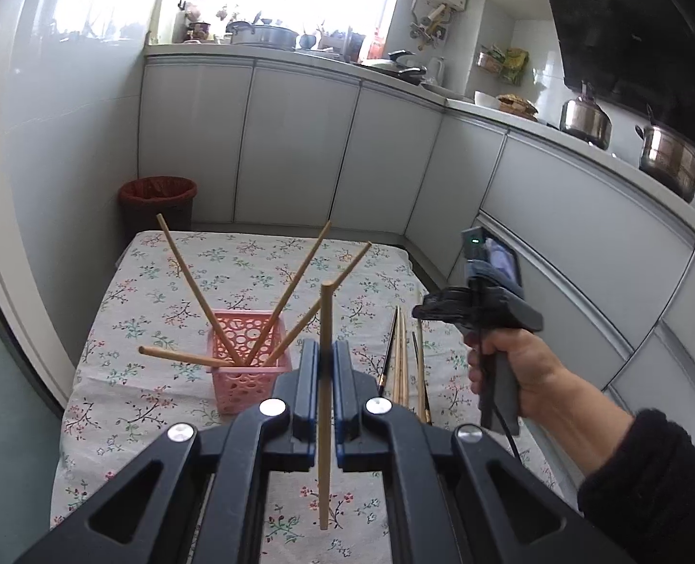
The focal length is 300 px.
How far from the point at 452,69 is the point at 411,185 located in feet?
2.796

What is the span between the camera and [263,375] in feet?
0.817

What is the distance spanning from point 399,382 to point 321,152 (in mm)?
929

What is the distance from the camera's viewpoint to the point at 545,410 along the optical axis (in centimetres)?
20.8

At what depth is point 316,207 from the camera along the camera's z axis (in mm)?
1194

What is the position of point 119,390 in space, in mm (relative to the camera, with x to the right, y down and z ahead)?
(-260, 129, 250)

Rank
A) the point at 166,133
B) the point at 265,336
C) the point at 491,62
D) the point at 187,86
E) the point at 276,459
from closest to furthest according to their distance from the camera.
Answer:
the point at 276,459, the point at 265,336, the point at 187,86, the point at 166,133, the point at 491,62

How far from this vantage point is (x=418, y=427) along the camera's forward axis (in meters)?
0.070

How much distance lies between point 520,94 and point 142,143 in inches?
72.03

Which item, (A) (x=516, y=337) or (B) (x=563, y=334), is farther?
(B) (x=563, y=334)

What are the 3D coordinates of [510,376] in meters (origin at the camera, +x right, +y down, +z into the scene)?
(0.152, 0.087, 0.235)

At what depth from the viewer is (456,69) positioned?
127.9 centimetres

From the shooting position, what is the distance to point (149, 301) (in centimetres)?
37.3

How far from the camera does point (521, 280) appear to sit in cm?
30.8

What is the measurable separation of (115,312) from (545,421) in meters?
0.541

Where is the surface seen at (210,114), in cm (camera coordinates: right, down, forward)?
(-46.2, -57.8, 81.8)

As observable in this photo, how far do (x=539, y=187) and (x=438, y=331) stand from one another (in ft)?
2.003

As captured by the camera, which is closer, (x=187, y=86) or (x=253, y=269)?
(x=253, y=269)

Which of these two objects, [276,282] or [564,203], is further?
[564,203]

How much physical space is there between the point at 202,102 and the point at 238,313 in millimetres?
897

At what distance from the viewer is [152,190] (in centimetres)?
82.1

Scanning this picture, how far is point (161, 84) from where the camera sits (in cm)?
68.5

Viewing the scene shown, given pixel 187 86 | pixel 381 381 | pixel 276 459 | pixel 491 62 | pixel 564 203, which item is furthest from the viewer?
pixel 491 62
